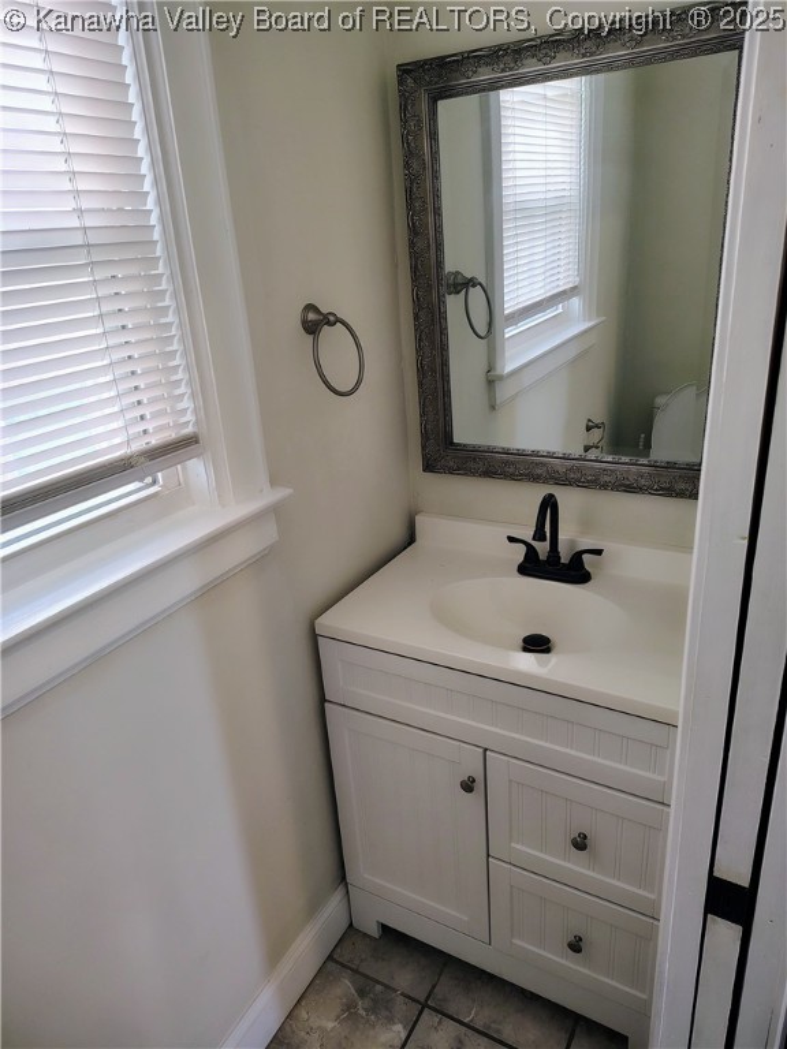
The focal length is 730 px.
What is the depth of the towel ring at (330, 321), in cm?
141.3
